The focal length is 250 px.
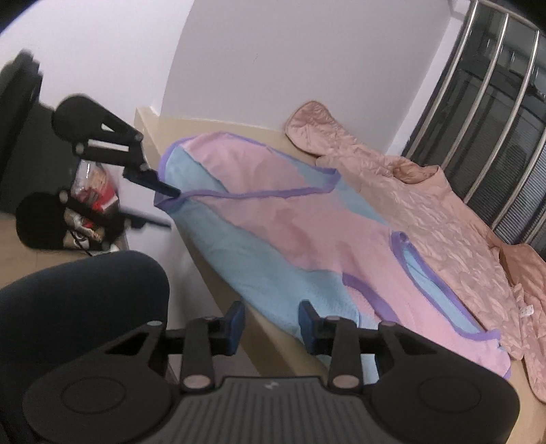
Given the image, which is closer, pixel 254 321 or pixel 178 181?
pixel 254 321

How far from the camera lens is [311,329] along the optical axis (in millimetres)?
101

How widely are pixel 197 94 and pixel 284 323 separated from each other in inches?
18.16

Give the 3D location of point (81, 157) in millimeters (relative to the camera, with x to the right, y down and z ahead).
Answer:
(-149, -71, 149)

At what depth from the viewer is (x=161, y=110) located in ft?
1.317

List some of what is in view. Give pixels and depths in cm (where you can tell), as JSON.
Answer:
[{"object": "beige table", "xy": [273, 345], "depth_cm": 14.8}, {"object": "window bars", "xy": [511, 121]}, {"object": "quilted pink jacket", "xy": [426, 205], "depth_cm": 54.7}]

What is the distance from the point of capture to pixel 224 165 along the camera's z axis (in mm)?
308

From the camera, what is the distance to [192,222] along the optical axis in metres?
0.222

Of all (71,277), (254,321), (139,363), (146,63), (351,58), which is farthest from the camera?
(351,58)

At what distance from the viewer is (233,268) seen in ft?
0.616

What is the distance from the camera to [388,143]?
0.907 metres

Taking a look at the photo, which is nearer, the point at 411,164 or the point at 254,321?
the point at 254,321

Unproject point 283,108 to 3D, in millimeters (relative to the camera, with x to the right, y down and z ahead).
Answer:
(29, -339, 553)

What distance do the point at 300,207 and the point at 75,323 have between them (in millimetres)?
280

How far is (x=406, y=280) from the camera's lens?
0.251 meters

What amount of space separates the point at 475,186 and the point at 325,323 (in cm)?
86.2

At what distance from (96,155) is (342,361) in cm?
21.6

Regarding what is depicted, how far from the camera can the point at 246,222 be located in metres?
0.232
